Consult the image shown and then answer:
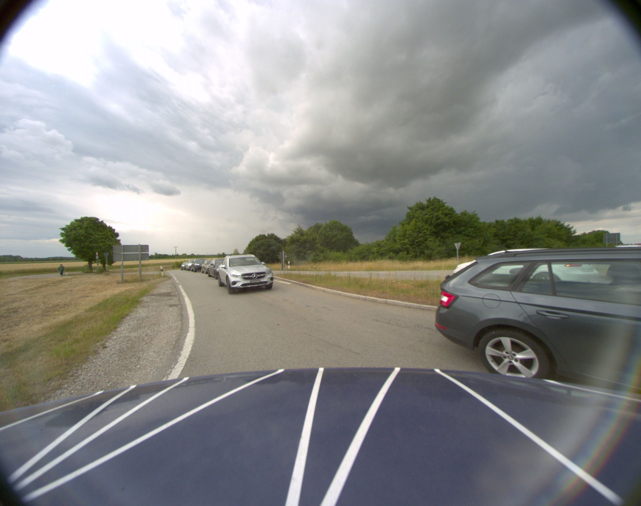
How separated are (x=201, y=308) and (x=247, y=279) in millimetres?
2086

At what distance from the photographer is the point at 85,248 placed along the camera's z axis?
104ft

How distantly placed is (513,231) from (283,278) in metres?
36.3

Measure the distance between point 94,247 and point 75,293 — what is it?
86.0 feet

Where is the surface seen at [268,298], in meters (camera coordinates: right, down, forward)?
(-2.04, 1.65, 8.64)

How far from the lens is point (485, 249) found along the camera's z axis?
30.0 metres

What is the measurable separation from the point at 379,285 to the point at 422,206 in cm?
2998

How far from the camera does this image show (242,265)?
40.6 ft

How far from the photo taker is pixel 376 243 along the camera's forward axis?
34.2 metres

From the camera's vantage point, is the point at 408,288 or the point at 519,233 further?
the point at 519,233

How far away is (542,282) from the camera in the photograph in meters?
2.38

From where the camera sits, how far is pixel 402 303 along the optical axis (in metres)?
6.20

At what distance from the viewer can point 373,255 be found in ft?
106

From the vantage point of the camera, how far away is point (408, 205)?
37.8 meters

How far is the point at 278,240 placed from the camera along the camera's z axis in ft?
198

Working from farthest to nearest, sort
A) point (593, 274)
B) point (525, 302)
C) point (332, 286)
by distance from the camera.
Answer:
point (332, 286)
point (525, 302)
point (593, 274)

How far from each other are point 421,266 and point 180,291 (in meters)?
19.8

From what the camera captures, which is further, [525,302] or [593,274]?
[525,302]

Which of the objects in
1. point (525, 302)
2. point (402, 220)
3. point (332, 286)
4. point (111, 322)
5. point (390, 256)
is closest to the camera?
point (525, 302)

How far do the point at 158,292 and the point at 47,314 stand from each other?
3.99 meters

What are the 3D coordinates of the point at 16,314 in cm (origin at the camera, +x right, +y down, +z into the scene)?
(-1070, 207, 789)

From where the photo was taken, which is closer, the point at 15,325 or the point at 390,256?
the point at 15,325

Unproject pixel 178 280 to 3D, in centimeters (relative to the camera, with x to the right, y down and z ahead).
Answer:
(-1117, 193, 1758)
